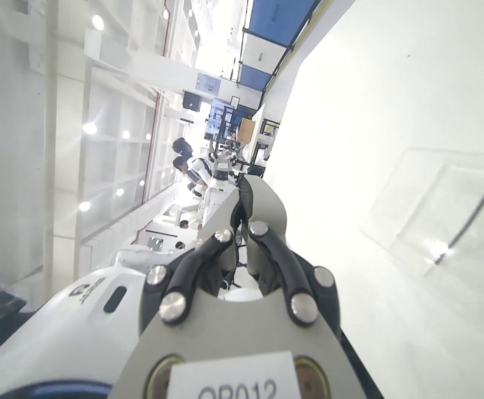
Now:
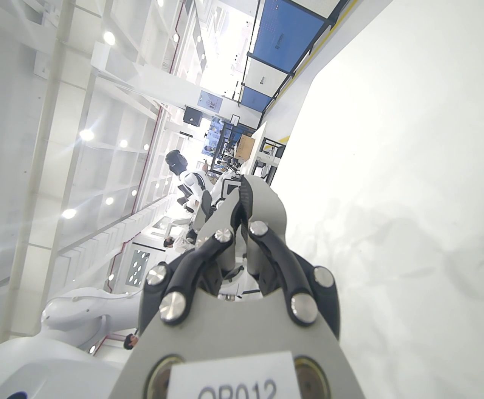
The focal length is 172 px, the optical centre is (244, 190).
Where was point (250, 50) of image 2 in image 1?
[246, 25]
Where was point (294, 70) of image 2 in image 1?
[293, 43]
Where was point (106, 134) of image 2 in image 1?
[107, 126]
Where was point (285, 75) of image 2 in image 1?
[284, 49]
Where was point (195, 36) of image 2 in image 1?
[186, 10]
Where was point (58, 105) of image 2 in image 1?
[59, 100]
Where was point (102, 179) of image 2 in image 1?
[110, 171]
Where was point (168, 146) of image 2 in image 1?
[169, 134]
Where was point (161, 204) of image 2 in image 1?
[169, 192]
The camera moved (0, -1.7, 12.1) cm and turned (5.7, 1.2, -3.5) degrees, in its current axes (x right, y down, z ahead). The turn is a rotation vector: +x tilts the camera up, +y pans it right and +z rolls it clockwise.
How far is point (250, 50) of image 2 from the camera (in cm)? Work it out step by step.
In image 1: (246, 25)
Lens distortion: small
With the camera's turn undone = (246, 25) rotated by (-5.7, -1.2, 3.5) degrees = (251, 55)
Shift in y = 55 - 50 = 5 px, too small to triangulate
Depth ≈ 320.6 cm
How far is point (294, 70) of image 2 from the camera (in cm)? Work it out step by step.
In image 1: (293, 43)
Lens distortion: small
With the camera's turn undone = (293, 43) rotated by (-5.7, -1.2, 3.5) degrees = (293, 74)
Shift in y = 74 - 70 = 4 px, too small to triangulate
Depth ≈ 328.1 cm
